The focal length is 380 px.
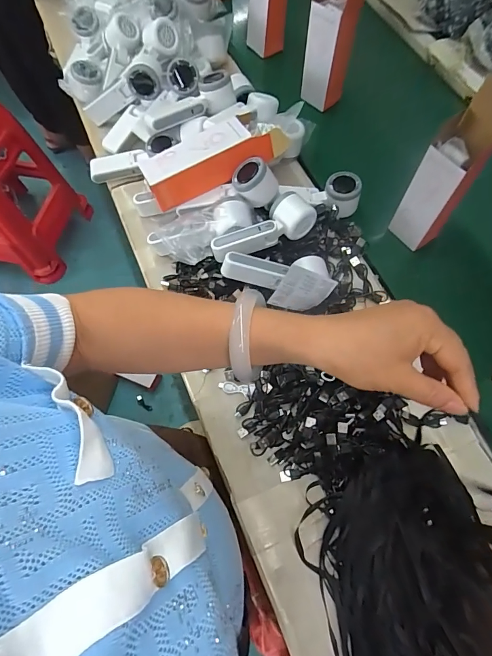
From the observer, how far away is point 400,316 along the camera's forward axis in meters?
0.260

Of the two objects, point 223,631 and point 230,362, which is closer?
point 223,631

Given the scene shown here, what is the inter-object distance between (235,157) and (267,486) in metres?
0.477

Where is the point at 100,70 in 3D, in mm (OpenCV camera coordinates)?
(-282, -498, 738)

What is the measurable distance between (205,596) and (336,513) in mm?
284

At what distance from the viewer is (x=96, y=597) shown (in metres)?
0.185

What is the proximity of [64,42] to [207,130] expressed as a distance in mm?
628

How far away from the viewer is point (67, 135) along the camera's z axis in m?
1.489

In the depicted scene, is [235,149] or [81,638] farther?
[235,149]

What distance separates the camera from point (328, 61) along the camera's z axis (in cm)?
67.2

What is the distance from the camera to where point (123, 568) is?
200 mm

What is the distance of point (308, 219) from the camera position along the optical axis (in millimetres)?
578

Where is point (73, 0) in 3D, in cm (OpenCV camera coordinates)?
(-38.9, -73.9, 86.2)

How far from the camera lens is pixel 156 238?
60.0 cm

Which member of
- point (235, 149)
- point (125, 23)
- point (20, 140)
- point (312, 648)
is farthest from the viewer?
point (20, 140)

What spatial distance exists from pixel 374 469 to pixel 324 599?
0.163 m

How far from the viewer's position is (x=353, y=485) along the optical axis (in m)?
0.476

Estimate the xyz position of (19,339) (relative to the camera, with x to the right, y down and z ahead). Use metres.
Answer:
(-0.149, 0.008, 0.252)

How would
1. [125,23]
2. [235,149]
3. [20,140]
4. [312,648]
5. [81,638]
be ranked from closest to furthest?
[81,638], [312,648], [235,149], [125,23], [20,140]

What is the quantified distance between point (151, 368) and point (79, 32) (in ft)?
2.709

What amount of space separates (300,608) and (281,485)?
13.5 cm

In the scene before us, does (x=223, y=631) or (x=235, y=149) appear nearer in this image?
(x=223, y=631)

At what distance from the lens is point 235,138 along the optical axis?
58.3cm
